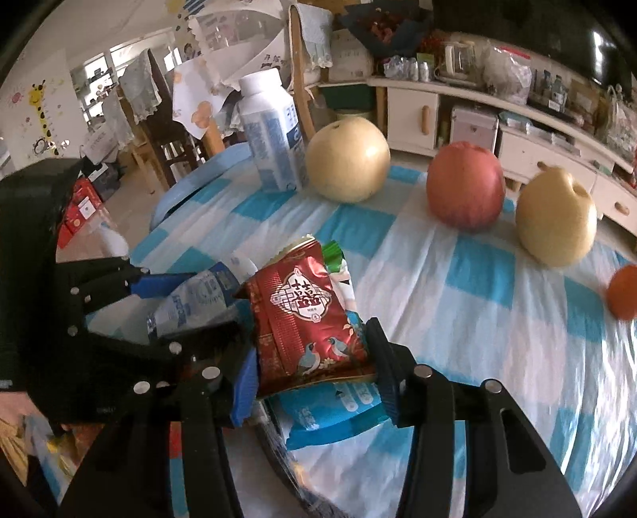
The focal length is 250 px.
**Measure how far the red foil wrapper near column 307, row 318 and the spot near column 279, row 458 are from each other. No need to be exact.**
Approx. 8 centimetres.

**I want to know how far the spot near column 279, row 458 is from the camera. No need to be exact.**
Approx. 9 centimetres.

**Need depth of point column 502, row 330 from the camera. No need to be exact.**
Approx. 12 centimetres.

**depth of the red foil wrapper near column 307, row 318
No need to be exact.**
Approx. 10 centimetres.

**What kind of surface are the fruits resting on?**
They are on a table covered with a blue and white checked cloth.

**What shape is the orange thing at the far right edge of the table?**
Round, like a ball

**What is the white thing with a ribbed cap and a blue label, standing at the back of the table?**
It is a white plastic bottle with a screw cap.

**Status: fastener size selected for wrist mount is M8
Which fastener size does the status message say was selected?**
M8

